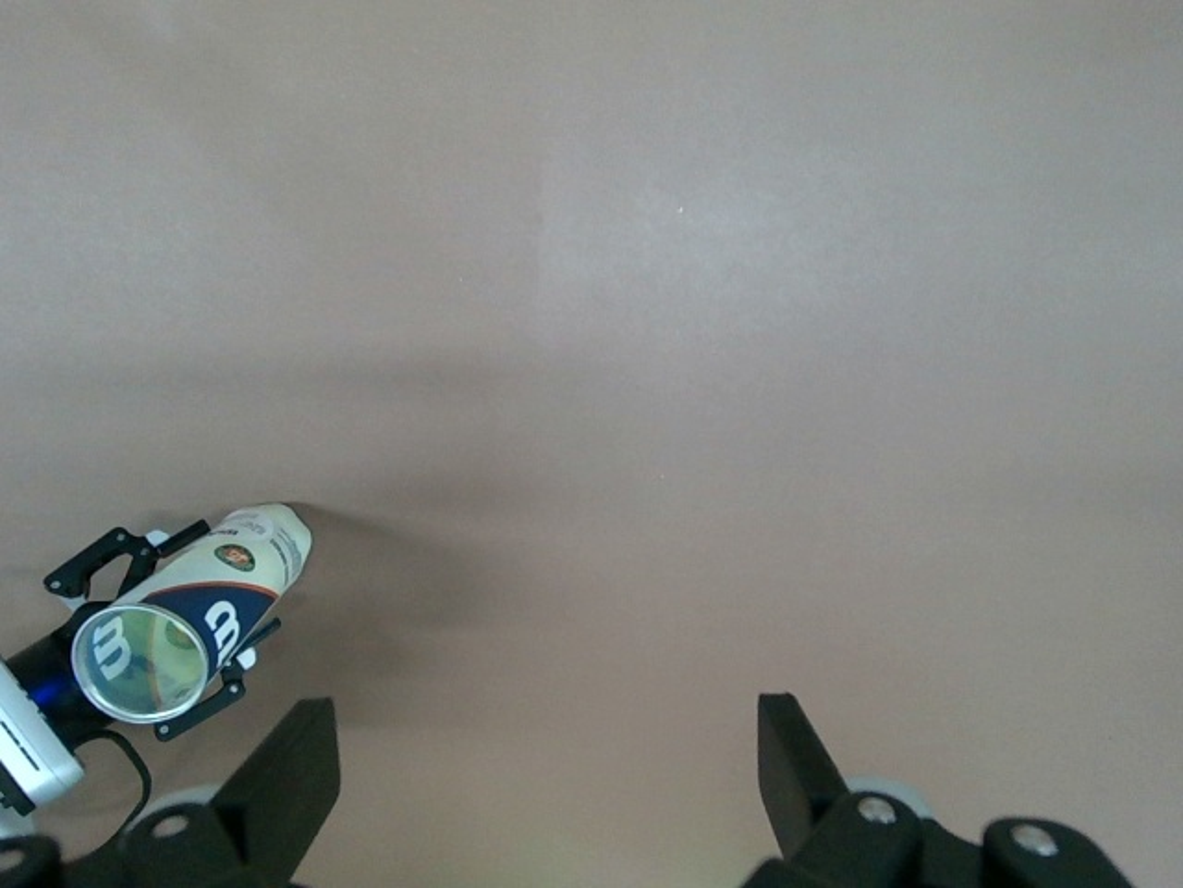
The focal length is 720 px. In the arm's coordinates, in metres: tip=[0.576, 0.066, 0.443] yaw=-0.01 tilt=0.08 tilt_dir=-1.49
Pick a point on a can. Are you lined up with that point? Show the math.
Can: at (187, 620)
Spot straight below the gripper: (573, 413)
Error right in the image ≈ -0.227 m
Error up in the image ≈ -0.090 m
Image right, in the arm's axes = (cos(yaw), sin(yaw)) = (cos(-0.01), sin(-0.01)) = (1.000, -0.010)
Image up, in the arm's axes = (-sin(yaw), cos(yaw)) = (0.010, 1.000)
Move = error right × image right + error up × image up = -0.227 × (1.000, -0.010) + (-0.090) × (0.010, 1.000) = (-0.228, -0.088) m
Goal = tip + move = (0.576, 0.066) + (-0.228, -0.088) = (0.348, -0.022) m
Distance to move = √((-0.228)² + (-0.088)²) = 0.244 m
Lined up (within 0.02 m)? 0.244 ≥ 0.02, so no
